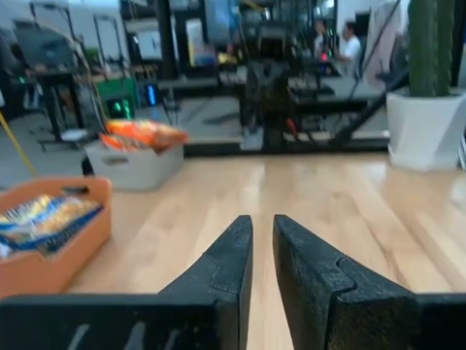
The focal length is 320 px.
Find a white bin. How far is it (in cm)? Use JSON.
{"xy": [139, 170], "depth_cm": 58.4}
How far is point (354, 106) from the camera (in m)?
1.063
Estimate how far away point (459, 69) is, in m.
0.637
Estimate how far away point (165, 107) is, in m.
1.206
